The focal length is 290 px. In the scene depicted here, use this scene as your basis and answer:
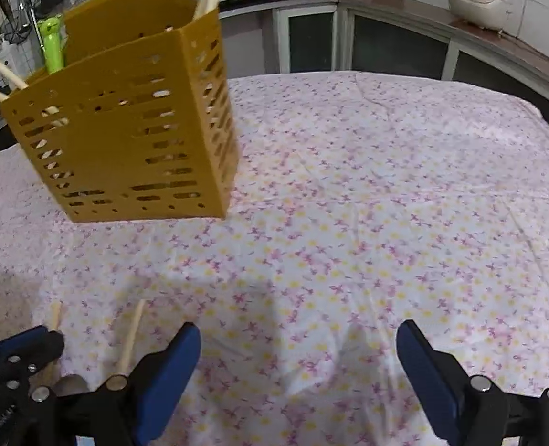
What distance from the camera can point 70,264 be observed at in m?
0.190

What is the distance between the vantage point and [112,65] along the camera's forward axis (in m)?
0.120

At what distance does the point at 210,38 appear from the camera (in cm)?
15.1

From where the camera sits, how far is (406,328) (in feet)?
0.334

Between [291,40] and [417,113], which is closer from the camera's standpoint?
[417,113]

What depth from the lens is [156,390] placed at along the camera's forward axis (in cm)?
7.3

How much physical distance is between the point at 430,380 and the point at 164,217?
0.197 m

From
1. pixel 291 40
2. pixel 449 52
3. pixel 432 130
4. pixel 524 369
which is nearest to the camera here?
pixel 524 369

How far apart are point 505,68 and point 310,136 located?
0.833 metres

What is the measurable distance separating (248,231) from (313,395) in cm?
11.2

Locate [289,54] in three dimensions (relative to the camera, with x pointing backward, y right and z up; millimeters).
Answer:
(-1052, 49, 685)

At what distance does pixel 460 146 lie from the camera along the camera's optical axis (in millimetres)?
242

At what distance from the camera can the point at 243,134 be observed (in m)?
0.267

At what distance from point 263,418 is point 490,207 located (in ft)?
0.738

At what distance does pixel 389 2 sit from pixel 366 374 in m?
1.379

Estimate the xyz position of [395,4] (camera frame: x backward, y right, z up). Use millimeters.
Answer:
(-884, 468, 912)

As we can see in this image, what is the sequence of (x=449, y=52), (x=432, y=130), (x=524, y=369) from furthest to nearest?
1. (x=449, y=52)
2. (x=432, y=130)
3. (x=524, y=369)

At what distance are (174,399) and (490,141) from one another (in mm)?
350

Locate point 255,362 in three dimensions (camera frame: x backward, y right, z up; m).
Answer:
(-0.142, -0.011, -0.072)

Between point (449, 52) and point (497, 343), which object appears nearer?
point (497, 343)

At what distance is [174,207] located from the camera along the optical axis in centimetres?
20.4

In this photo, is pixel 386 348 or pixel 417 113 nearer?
pixel 386 348

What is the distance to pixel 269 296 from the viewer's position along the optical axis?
165 millimetres
